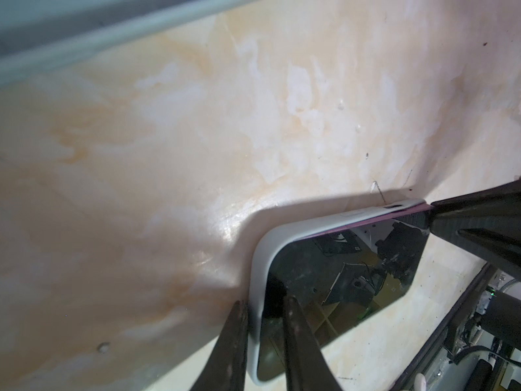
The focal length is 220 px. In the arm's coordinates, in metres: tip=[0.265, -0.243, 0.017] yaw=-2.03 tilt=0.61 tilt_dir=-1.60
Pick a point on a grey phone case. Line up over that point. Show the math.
Grey phone case: pixel (261, 259)
Where the gripper would land: (262, 315)
Error right in the image ≈ -0.001 m
Error up in the image ≈ 0.024 m
Image right, in the arm's axes = (cos(yaw), sin(yaw)) = (cos(-2.03), sin(-2.03)) = (-0.443, -0.896)
Image up, in the arm's axes = (-sin(yaw), cos(yaw)) = (0.896, -0.443)
Move = error right * image right + error up * image up = -0.001 * (-0.443, -0.896) + 0.024 * (0.896, -0.443) = (0.022, -0.010) m
Goal = tip + move = (0.265, -0.243) + (0.022, -0.010) = (0.287, -0.253) m
Distance to move = sqrt(0.022^2 + (-0.010)^2) = 0.024 m
Lined up already (within 0.02 m)? 0.024 >= 0.02, so no
